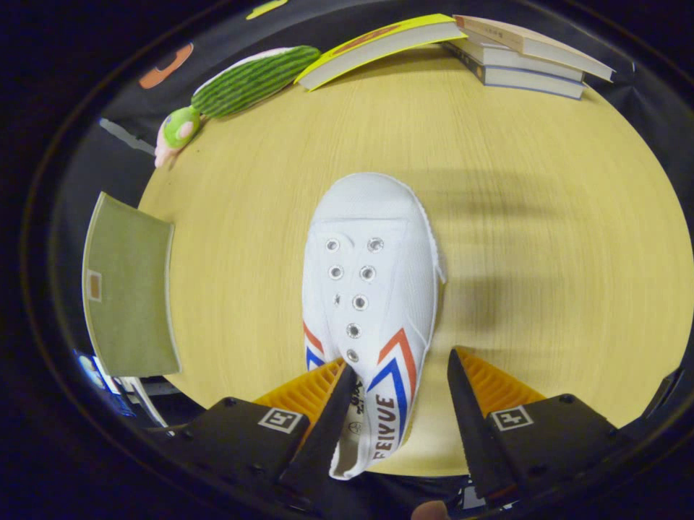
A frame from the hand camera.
What's the z-distance of the spot at pixel (255, 160) from the camera?
0.270 m
From the camera, how far is the white shoe at pixel (371, 289)?
0.125 m
How far from the camera would you say the spot at pixel (504, 291) is?
0.130 m
Which one is more distant from the lens: the spot at pixel (560, 334) or the spot at pixel (286, 271)?
the spot at pixel (286, 271)
Would the spot at pixel (290, 109) be more than 0.12 m from the camera in this shot? (yes/no)
yes
How far from the camera would you say the spot at pixel (369, 323) is?
0.121 m
